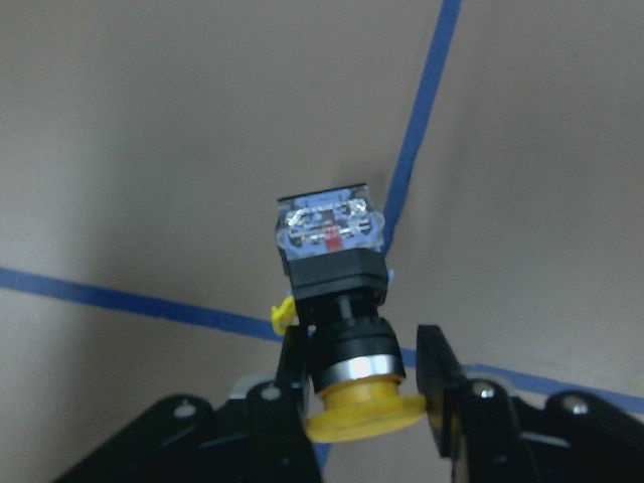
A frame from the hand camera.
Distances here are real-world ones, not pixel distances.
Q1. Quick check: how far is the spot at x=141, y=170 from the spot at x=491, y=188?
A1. The spot at x=141, y=170 and the spot at x=491, y=188 sit about 6.9 in from each other.

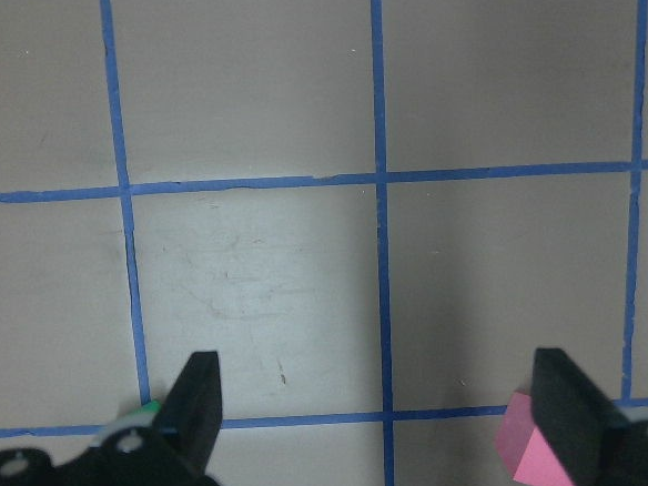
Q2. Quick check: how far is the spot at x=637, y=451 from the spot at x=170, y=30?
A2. The spot at x=637, y=451 and the spot at x=170, y=30 sit about 18.6 in from each other.

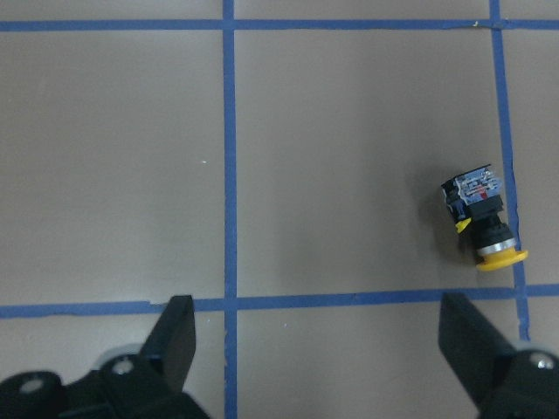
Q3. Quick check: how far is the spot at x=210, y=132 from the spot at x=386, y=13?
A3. The spot at x=210, y=132 and the spot at x=386, y=13 sit about 7.5 in from each other.

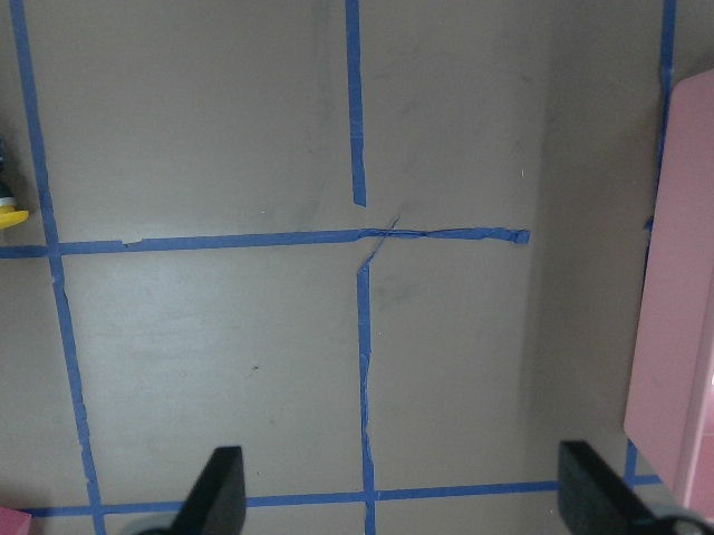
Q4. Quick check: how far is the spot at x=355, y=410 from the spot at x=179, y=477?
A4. The spot at x=355, y=410 and the spot at x=179, y=477 sit about 6.5 in from each other.

